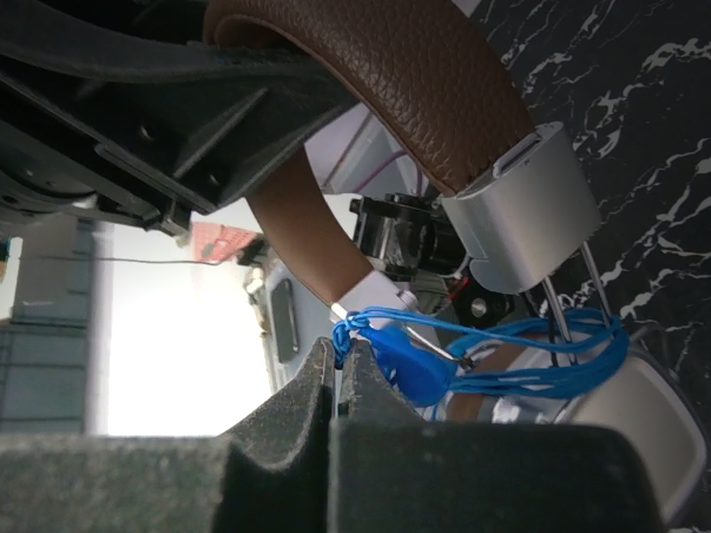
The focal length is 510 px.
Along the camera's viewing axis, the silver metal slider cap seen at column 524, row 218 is 4.2 inches out.
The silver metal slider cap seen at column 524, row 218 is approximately 1.2 inches in width.
